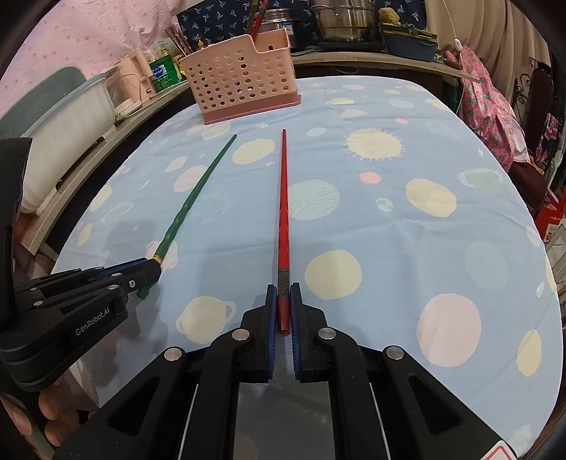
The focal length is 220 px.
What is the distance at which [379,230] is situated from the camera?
143 millimetres

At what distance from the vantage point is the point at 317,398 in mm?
90

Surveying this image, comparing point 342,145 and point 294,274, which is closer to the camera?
point 294,274

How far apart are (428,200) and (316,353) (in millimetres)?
151

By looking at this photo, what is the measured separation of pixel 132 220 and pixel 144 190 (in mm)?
59

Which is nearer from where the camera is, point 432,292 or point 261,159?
point 432,292

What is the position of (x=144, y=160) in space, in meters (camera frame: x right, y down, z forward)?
(-0.263, -0.147, 0.334)

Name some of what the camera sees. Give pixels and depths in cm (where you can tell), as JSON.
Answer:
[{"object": "green chopstick", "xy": [186, 206], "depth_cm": 20.1}, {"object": "pink holder", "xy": [240, 88], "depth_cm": 29.8}, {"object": "red chopstick", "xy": [283, 212], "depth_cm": 16.7}, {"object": "white tub", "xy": [67, 117]}]

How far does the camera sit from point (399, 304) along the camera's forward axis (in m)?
0.11

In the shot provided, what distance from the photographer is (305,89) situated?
0.38 meters

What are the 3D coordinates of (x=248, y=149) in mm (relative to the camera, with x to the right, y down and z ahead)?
(-44, -107, 248)

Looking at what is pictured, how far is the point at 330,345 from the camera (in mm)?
66

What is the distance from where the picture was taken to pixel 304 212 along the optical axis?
0.551 ft

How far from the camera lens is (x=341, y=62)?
1.840 feet

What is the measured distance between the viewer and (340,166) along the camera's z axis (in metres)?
0.19

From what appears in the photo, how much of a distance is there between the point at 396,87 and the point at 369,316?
461 mm

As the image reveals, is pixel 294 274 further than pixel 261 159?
No

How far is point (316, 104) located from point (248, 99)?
0.374 ft
